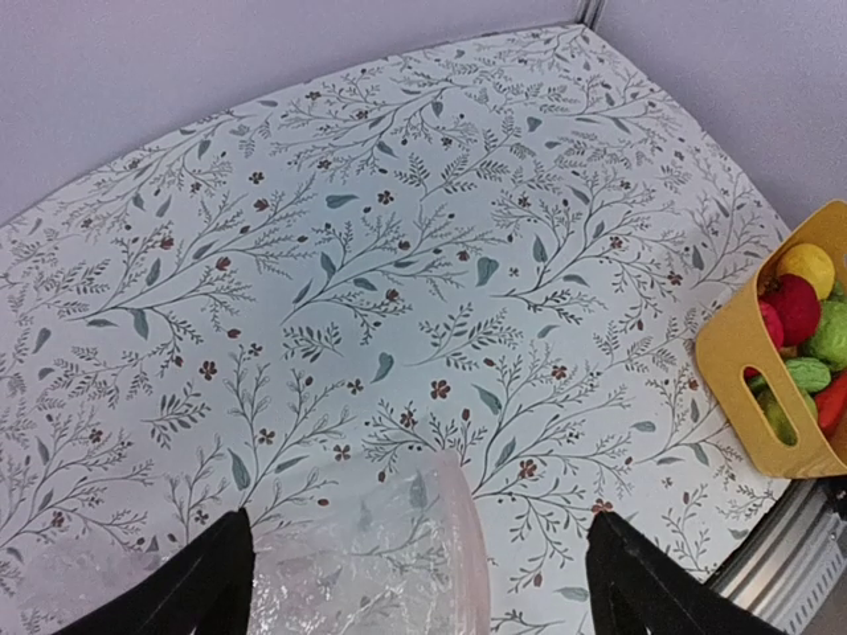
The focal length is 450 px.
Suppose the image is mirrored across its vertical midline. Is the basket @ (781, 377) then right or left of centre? left
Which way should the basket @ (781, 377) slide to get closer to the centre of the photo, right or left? left
